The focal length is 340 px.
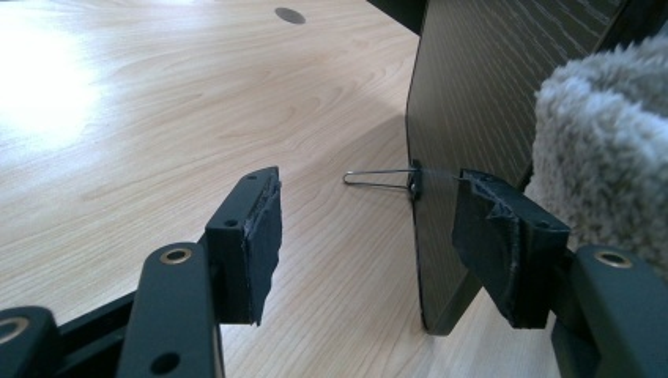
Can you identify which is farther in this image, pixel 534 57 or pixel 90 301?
pixel 90 301

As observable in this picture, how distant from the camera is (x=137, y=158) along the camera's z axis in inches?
10.20

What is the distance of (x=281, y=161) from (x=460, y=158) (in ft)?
0.516

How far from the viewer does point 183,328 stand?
5.3 centimetres

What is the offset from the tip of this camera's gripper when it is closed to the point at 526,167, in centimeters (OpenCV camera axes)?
(6.9, -1.5, 2.7)

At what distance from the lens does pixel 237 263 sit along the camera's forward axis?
0.244 ft

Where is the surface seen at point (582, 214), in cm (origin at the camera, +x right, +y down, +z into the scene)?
(7.5, 0.8, 10.1)

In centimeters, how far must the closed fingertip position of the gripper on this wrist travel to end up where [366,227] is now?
18.6

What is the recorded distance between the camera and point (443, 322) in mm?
220

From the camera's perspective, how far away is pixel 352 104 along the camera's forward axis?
1.368 ft

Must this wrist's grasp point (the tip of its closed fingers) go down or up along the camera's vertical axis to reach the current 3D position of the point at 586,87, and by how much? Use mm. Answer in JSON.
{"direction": "up", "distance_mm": 39}

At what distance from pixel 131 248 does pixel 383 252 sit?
0.184 m

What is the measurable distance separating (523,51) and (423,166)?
164mm

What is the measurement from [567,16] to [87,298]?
25.9 centimetres

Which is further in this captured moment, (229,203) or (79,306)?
(79,306)

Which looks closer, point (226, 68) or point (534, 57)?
point (534, 57)

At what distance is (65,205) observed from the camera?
217 millimetres

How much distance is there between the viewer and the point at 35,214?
207 mm

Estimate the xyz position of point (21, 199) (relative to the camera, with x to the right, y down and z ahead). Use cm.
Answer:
(-19.3, 0.7, 21.0)

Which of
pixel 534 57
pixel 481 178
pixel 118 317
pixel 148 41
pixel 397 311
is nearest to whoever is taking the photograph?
pixel 118 317

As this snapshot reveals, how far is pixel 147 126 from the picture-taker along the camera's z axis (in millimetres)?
283

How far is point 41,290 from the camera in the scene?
0.184 metres

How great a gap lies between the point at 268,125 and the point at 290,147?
34mm

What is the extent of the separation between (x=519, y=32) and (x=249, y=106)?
9.90 inches

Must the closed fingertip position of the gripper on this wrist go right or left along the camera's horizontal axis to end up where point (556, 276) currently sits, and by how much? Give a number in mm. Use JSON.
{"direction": "right", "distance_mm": 37}

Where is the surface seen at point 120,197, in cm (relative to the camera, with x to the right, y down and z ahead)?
(-14.6, 0.7, 23.4)

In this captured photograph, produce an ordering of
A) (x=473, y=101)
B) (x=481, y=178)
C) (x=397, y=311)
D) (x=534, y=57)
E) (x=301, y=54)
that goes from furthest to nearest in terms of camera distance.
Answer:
(x=301, y=54) → (x=397, y=311) → (x=473, y=101) → (x=534, y=57) → (x=481, y=178)
